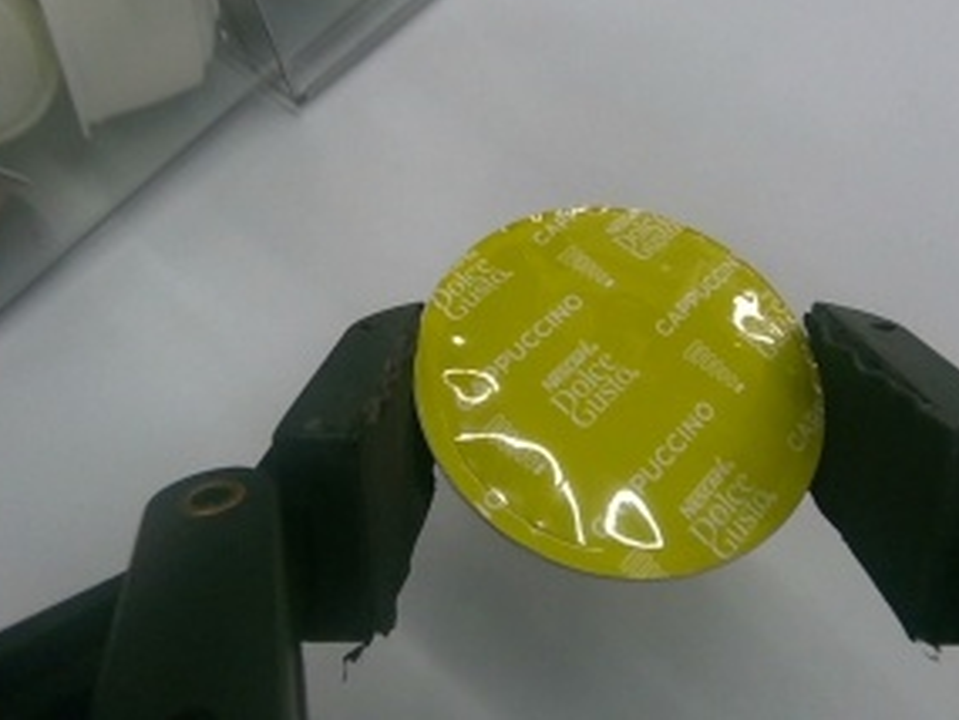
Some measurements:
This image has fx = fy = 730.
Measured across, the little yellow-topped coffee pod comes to 5.0 cm.
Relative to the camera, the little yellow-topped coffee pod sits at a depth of 8.8 cm.
